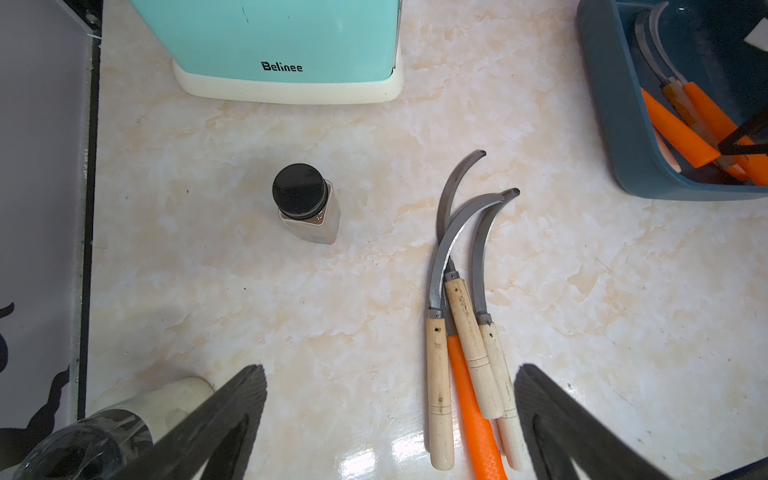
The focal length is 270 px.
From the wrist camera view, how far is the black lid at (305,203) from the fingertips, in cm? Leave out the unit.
15.2

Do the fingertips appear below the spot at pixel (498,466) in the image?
no

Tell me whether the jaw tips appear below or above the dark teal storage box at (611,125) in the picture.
below

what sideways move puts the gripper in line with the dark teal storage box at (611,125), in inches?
right by 11.6

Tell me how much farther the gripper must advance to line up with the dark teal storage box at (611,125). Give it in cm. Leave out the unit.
30.8

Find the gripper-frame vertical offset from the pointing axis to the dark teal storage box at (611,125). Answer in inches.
up by 1.7

